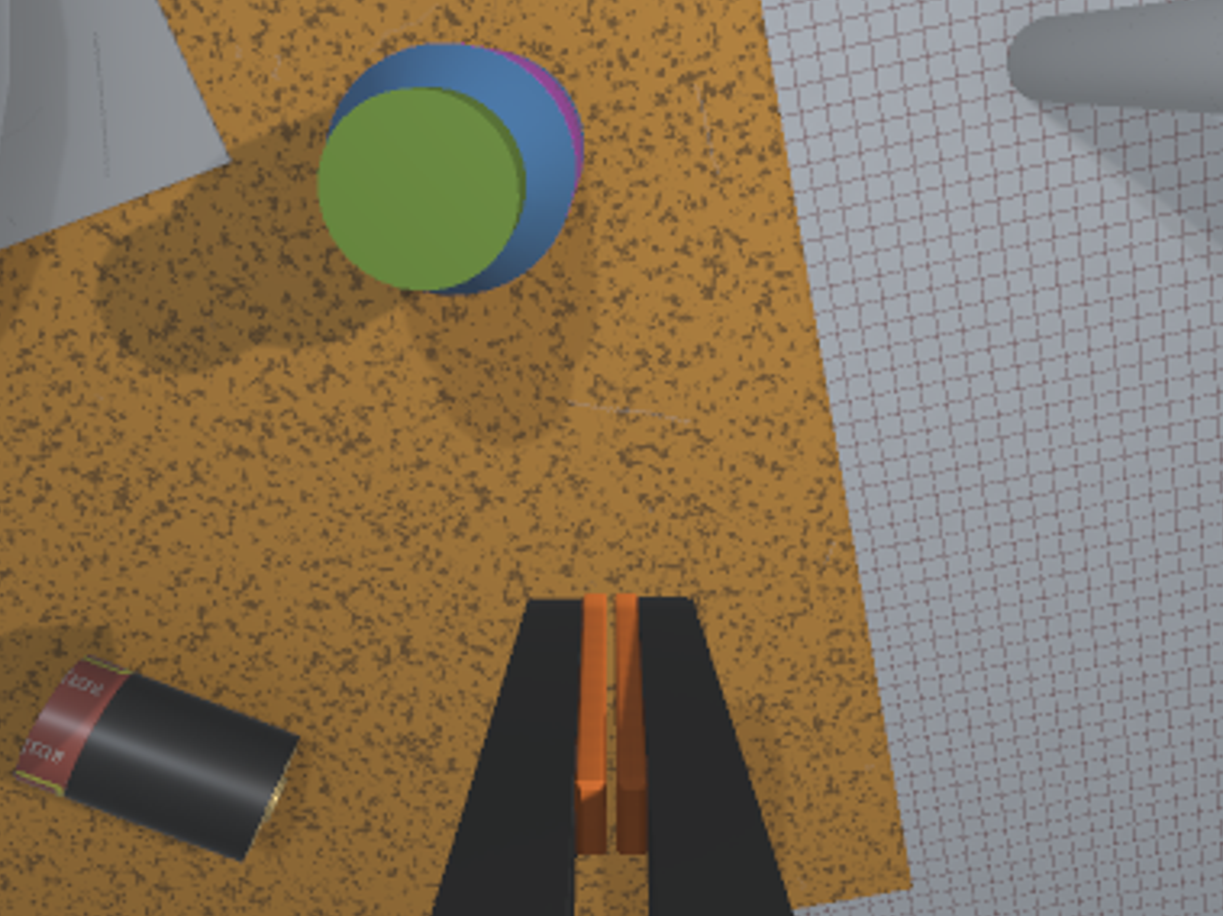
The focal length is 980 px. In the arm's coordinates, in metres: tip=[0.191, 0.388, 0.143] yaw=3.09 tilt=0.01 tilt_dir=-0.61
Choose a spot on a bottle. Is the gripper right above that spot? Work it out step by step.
Bottle: pixel (450, 169)
Going straight down, the gripper lands at: (613, 290)
Gap right in the picture: about -0.024 m
Gap up in the picture: about 0.039 m
Picture right, in the arm's axes = (cos(yaw), sin(yaw)) = (cos(3.09), sin(3.09)) = (-0.999, 0.052)
Picture up, in the arm's axes = (-sin(yaw), cos(yaw)) = (-0.052, -0.999)
Move = gap right * picture right + gap up * picture up = -0.024 * (-0.999, 0.052) + 0.039 * (-0.052, -0.999) = (0.022, -0.040) m
Goal = tip + move = (0.191, 0.388) + (0.022, -0.040) = (0.213, 0.348) m
Distance to move = sqrt(0.022^2 + (-0.040)^2) = 0.046 m
Lined up (within 0.02 m)? 0.046 >= 0.02, so no
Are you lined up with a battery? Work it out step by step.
Battery: pixel (159, 756)
Going straight down, the gripper lands at: (613, 290)
Gap right in the picture: about -0.115 m
Gap up in the picture: about -0.113 m
Picture right, in the arm's axes = (cos(yaw), sin(yaw)) = (cos(3.09), sin(3.09)) = (-0.999, 0.052)
Picture up, in the arm's axes = (-sin(yaw), cos(yaw)) = (-0.052, -0.999)
Move = gap right * picture right + gap up * picture up = -0.115 * (-0.999, 0.052) + (-0.113) * (-0.052, -0.999) = (0.121, 0.107) m
Goal = tip + move = (0.191, 0.388) + (0.121, 0.107) = (0.312, 0.495) m
Distance to move = sqrt(0.121^2 + 0.107^2) = 0.162 m
Lined up (within 0.02 m)? 0.162 >= 0.02, so no
